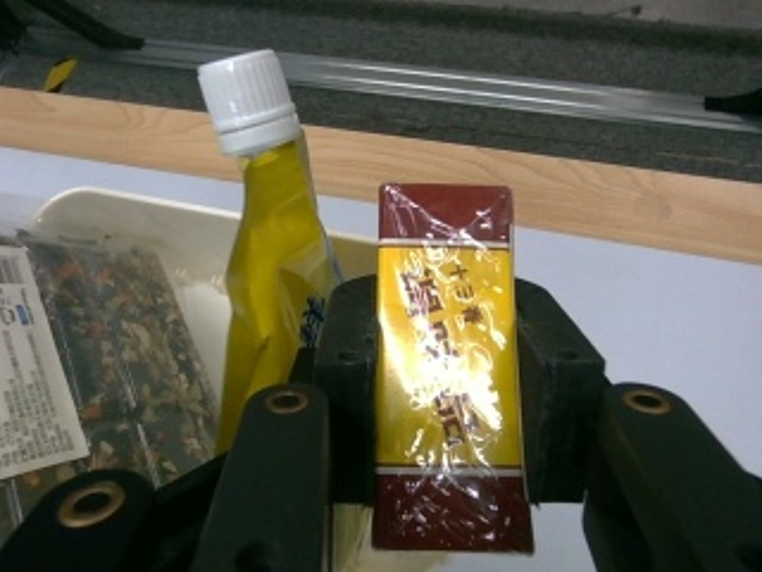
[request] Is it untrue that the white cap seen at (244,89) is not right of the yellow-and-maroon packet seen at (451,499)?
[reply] No.
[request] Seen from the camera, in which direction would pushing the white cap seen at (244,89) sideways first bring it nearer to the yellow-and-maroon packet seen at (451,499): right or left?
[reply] Right.
